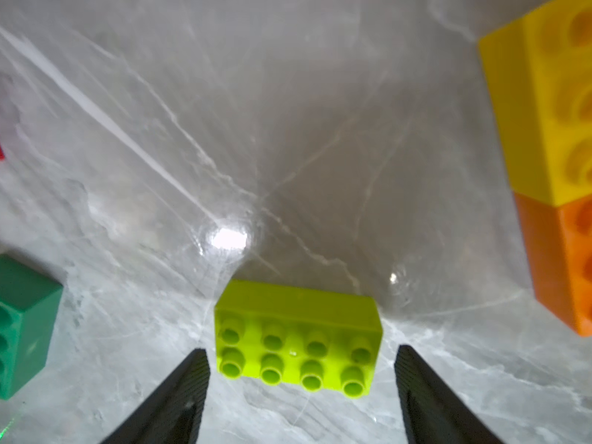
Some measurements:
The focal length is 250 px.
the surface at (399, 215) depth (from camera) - 95 mm.
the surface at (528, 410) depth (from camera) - 122 mm.
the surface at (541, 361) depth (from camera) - 112 mm.
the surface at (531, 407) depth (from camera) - 122 mm.
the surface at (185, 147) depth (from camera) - 94 mm.
